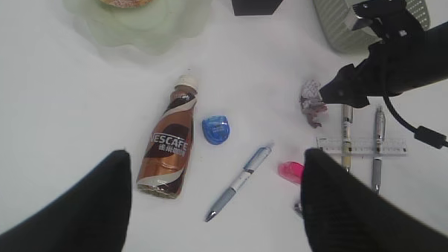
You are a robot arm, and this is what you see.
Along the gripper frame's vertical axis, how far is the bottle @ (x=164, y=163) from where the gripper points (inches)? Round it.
Down: 7 in.
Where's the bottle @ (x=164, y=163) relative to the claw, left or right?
Left.
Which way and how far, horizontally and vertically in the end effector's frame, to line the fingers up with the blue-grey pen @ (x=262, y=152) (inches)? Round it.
Right: 3 in, down: 9 in.
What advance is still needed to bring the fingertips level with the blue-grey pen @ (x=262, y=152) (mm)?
360 mm.
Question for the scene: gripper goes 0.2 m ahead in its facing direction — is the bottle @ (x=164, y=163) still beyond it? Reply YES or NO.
YES.
